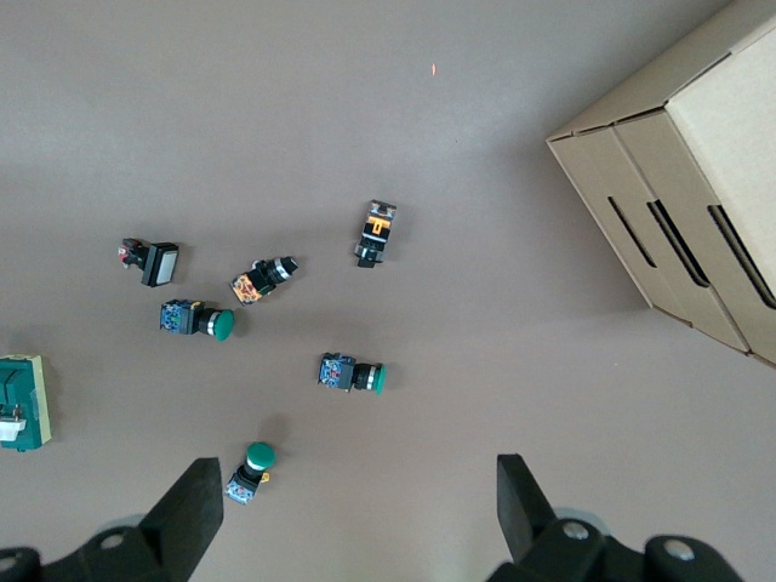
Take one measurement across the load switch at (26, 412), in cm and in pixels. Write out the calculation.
Physical size ≈ 12.4 cm
Opposite edges: (26, 357), (26, 451)
Size in pixels = 451 − 357 = 94 px
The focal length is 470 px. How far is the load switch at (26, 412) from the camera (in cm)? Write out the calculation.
Depth = focal length × physical size / size in pixels = 470 × 12.4 / 94 = 62.0 cm
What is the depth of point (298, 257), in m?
0.56
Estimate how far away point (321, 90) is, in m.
0.52
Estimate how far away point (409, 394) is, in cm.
60.1
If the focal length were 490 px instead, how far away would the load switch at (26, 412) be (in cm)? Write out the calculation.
Depth = focal length × physical size / size in pixels = 490 × 12.4 / 94 = 64.6 cm
